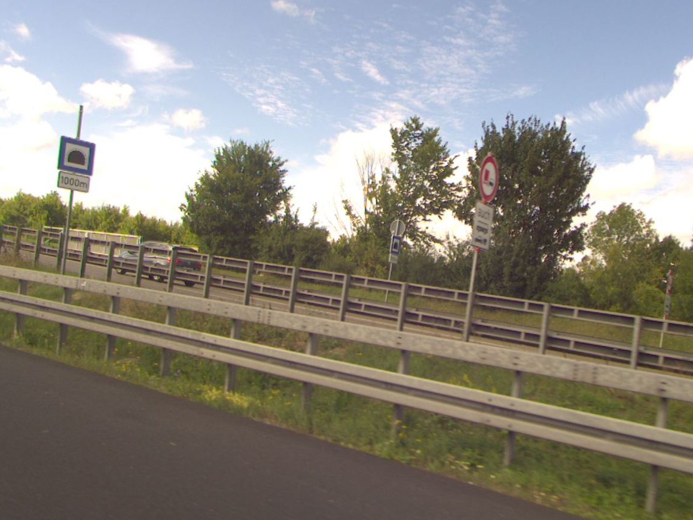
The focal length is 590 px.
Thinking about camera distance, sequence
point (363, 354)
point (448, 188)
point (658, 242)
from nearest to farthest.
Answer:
point (363, 354)
point (448, 188)
point (658, 242)

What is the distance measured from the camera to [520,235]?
27.2 m

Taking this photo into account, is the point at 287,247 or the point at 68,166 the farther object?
the point at 287,247

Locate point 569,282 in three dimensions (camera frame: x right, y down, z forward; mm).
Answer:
(9535, 884, 24507)

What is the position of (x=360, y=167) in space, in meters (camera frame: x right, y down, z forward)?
(0.86, -4.87, 32.84)

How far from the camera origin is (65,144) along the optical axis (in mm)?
15977

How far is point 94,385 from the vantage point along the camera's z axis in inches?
291

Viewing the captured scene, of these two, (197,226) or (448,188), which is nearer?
(448,188)

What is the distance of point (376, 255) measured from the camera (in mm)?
29902

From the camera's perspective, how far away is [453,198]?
3050cm

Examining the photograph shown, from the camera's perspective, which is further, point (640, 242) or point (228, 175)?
point (640, 242)

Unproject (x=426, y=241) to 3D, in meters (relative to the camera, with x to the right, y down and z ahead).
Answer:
(4.07, -0.89, 29.71)

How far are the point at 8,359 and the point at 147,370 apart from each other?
5.91 ft

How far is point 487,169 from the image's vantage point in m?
9.78

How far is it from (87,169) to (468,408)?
13.8 metres

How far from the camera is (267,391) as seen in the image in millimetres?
8735

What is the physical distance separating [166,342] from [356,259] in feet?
80.0

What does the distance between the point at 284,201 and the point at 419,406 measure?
30.4 metres

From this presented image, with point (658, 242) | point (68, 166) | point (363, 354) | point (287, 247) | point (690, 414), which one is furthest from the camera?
point (658, 242)

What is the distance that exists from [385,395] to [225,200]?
105 ft

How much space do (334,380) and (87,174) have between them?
40.3ft

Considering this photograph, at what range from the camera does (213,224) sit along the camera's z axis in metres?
37.6

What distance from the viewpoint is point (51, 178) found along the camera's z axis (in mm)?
15936
